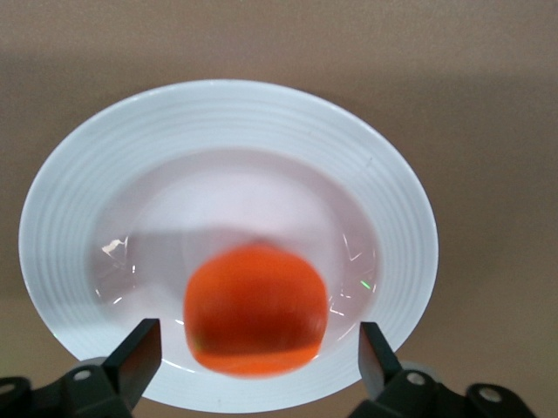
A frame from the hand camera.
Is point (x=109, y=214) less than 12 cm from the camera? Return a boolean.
False

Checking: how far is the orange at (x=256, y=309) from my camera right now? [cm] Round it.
17 cm

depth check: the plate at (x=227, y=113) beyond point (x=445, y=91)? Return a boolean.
False

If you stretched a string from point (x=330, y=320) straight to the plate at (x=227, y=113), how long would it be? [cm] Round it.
15 cm

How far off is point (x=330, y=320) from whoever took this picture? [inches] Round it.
9 in

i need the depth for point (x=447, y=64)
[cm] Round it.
16 cm

